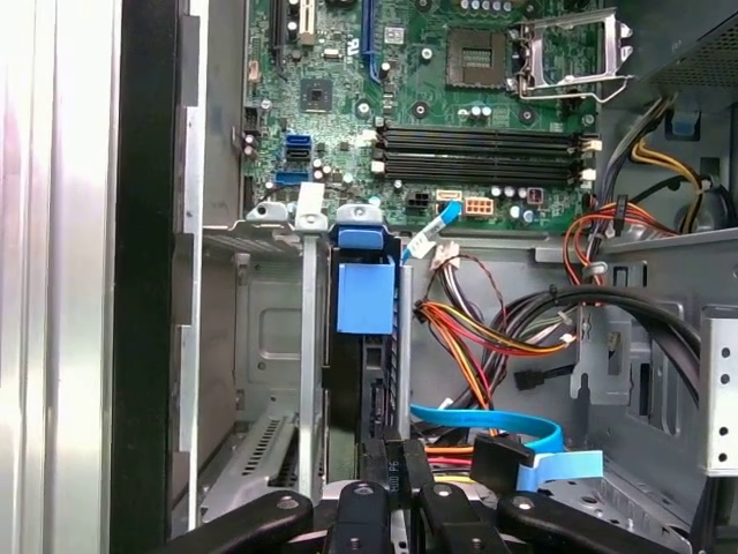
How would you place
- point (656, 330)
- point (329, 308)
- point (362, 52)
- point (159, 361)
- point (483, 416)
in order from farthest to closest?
point (362, 52), point (656, 330), point (483, 416), point (329, 308), point (159, 361)

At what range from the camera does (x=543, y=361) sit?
0.335 m

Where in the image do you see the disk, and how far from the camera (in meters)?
(363,347), 0.179 meters

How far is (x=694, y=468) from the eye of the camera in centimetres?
22.7

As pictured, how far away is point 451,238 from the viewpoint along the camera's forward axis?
0.328 metres

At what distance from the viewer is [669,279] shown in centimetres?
24.8

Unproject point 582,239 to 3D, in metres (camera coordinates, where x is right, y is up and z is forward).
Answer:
(0.153, 0.031, 0.325)

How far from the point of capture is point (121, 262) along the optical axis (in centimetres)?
15.4

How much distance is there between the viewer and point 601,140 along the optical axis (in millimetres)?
307

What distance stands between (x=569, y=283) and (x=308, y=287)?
0.233 metres

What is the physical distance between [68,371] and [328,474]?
0.808 ft

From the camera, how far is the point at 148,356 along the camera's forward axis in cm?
15.5

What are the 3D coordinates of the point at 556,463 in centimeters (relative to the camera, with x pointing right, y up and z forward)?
(5.5, -5.3, 13.3)

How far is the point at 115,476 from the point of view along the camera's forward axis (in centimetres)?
15.4

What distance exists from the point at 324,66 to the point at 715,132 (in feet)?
0.963

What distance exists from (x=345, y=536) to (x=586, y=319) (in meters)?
0.238

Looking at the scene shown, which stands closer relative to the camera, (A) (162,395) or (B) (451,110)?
(A) (162,395)

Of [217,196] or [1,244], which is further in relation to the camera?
[1,244]
